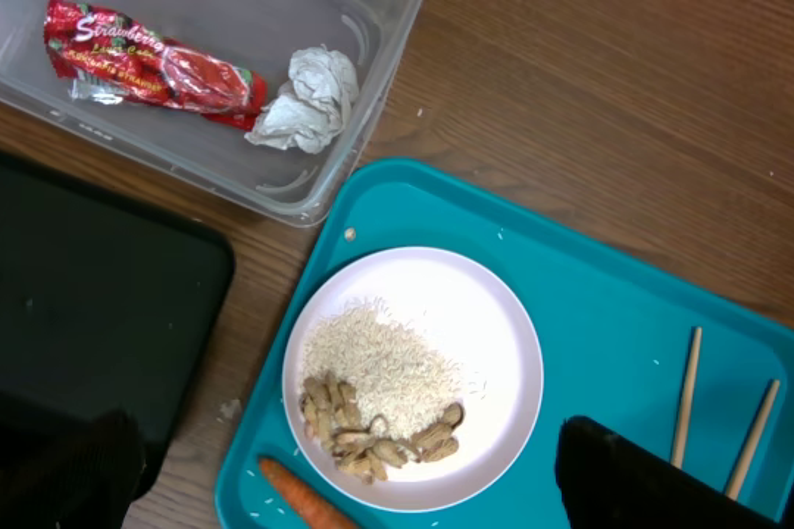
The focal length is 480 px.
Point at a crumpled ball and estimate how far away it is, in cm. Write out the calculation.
Pixel: (306, 102)
Edges: (285, 148), (340, 52)
Size in the image = sqrt((340 - 285)^2 + (148 - 52)^2) = 111 px
Actual size: about 7.5 cm
Depth = focal length * actual size / size in the image = 480 * 7.5 / 111 = 32.4 cm
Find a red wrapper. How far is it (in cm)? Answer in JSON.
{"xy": [152, 66], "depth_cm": 31.1}
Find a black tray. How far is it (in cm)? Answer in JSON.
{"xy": [27, 307], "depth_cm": 32.9}
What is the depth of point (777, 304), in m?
0.388
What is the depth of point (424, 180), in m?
0.351
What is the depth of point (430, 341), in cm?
35.1
